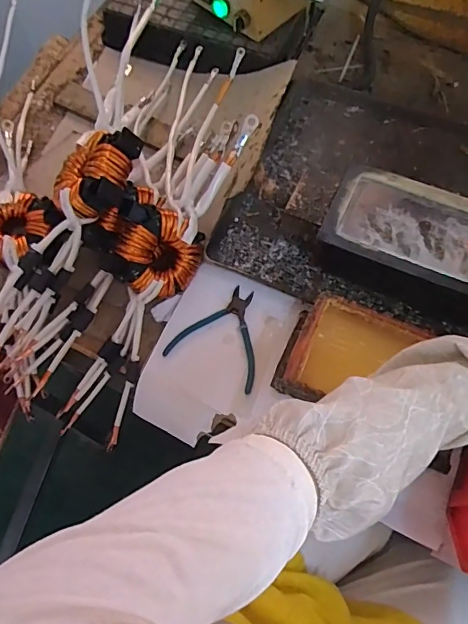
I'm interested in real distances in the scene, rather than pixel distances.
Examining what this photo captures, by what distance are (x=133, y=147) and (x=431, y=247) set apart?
0.404 m

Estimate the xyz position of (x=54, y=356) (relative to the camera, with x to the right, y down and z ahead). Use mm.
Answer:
(-239, 60, 614)

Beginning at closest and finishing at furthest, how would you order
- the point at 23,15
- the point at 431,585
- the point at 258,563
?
the point at 258,563 < the point at 431,585 < the point at 23,15

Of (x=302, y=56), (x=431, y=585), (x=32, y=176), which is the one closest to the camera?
(x=431, y=585)

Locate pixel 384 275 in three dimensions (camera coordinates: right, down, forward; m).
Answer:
(0.209, -0.050, 0.656)

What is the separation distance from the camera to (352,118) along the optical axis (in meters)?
0.802

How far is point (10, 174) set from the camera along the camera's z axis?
2.427ft

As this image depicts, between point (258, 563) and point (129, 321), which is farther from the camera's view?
point (129, 321)

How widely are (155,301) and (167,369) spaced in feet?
0.324

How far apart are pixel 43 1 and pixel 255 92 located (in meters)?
1.032

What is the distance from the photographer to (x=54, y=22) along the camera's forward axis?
1410 millimetres

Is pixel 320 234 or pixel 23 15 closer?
pixel 320 234

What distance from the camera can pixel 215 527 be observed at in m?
0.231

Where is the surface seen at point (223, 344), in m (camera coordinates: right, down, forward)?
(-0.015, 0.046, 0.644)

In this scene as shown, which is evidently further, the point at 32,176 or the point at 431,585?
the point at 32,176

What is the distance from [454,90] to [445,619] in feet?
2.677

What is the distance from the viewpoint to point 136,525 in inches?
8.54

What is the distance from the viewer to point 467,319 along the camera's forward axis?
0.628 meters

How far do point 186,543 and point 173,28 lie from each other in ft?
2.893

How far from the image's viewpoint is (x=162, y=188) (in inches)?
26.78

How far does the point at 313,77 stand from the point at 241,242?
36.5cm

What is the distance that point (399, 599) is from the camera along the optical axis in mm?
569

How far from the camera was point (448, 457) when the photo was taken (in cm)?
56.8
